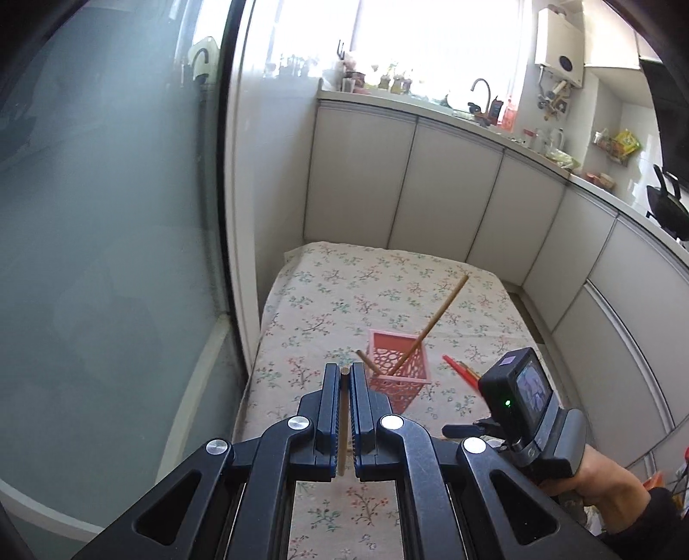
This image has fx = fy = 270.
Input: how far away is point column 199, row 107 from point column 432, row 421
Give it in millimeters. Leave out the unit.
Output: 470
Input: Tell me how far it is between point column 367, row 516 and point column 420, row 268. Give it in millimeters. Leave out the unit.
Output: 591
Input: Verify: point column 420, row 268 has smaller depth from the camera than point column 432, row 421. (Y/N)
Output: N.
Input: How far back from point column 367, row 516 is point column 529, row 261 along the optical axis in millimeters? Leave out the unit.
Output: 906
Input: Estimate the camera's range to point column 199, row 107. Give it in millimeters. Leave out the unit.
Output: 144
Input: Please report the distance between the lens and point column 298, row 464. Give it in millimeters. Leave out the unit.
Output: 68
